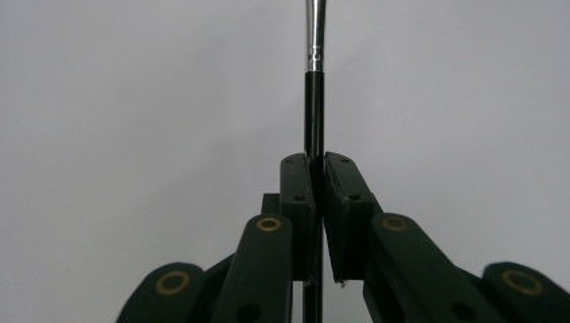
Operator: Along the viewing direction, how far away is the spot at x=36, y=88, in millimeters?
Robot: Roughly 180 mm.
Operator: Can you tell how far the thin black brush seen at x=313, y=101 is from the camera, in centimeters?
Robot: Roughly 9.2 cm.
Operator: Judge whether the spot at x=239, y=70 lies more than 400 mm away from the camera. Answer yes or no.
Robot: No.
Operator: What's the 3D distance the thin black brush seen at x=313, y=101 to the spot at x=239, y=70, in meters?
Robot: Roughly 0.107 m.
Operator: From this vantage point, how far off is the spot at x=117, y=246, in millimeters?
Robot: Roughly 154 mm.
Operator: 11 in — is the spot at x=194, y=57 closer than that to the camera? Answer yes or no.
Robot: Yes.
